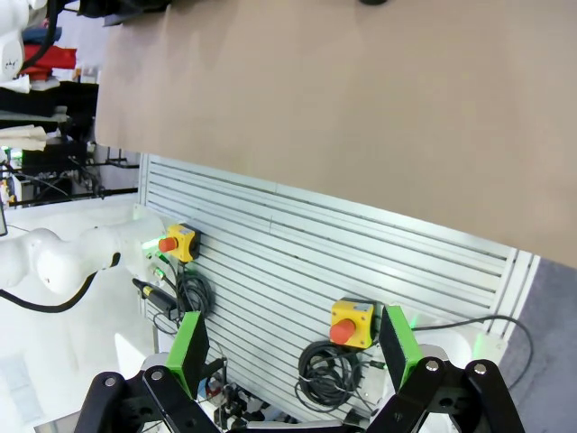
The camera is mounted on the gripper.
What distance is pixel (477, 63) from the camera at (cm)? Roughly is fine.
About 33 cm.
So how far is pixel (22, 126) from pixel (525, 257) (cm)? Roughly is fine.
I get 217 cm.
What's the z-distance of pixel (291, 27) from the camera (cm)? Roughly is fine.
Pixel (291, 27) sits about 46 cm away.
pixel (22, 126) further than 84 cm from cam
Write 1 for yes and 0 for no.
1
